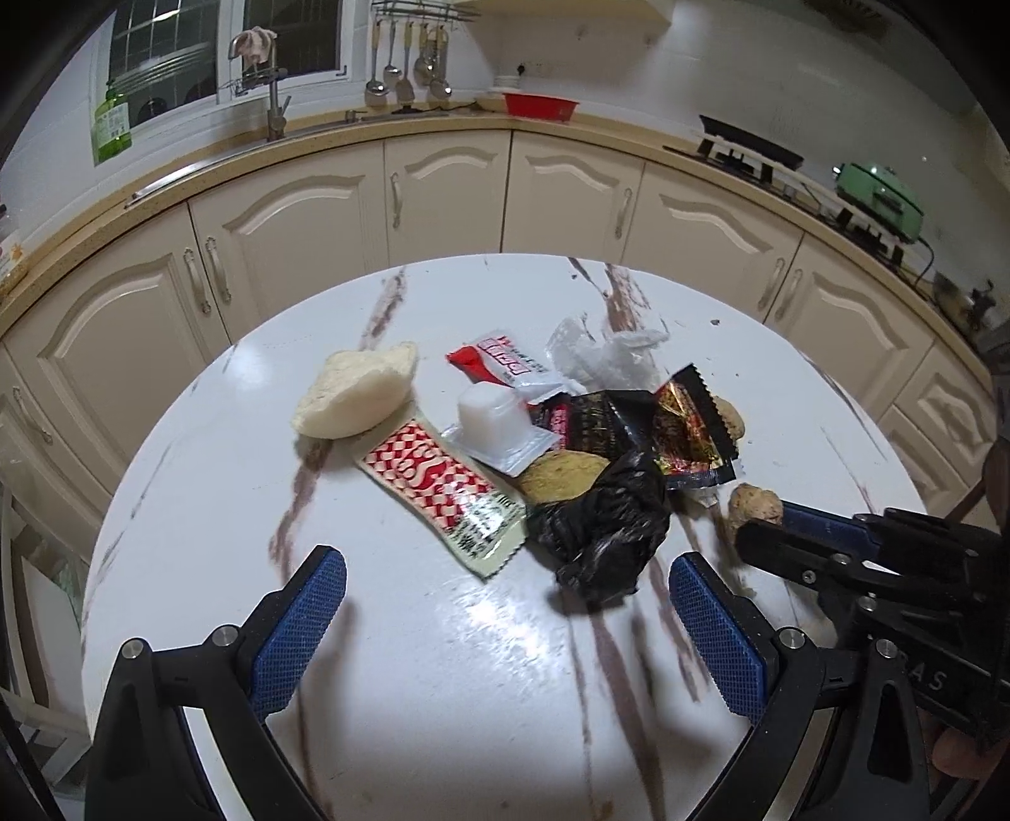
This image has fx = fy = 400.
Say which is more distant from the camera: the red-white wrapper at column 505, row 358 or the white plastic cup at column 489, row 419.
the red-white wrapper
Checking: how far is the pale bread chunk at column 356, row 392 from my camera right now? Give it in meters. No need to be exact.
Close to 0.16 meters.
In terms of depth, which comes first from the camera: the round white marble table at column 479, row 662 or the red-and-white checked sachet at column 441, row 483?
It looks like the round white marble table is nearer.
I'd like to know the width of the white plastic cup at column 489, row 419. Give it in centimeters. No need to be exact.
Somewhere near 4 centimeters.
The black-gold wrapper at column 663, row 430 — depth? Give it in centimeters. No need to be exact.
Estimated at 17 centimeters.
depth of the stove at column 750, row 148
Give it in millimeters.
It's about 648 millimeters away.
